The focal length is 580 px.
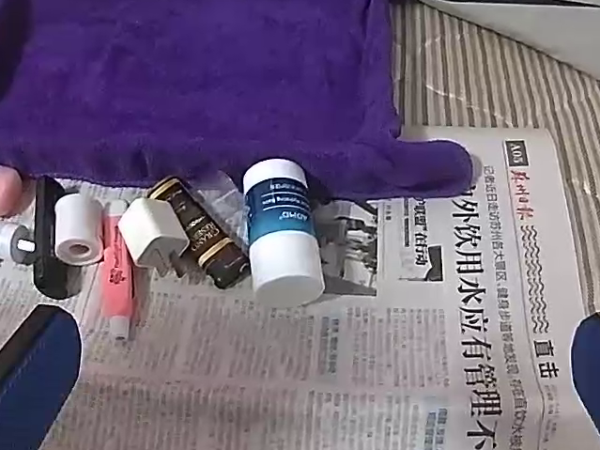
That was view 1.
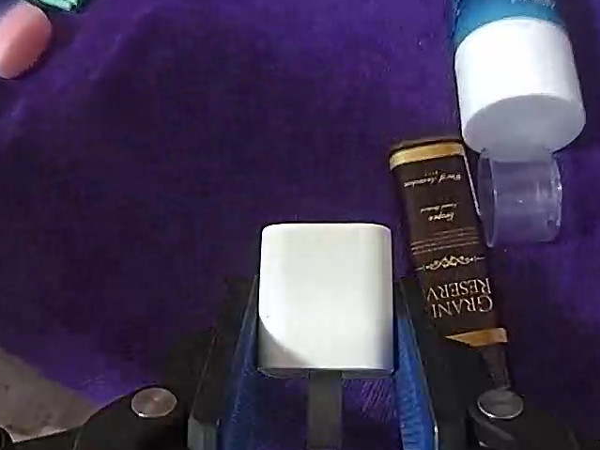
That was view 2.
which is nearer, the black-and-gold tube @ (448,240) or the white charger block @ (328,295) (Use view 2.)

The white charger block.

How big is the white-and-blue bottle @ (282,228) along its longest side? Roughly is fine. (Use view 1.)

About 3 in.

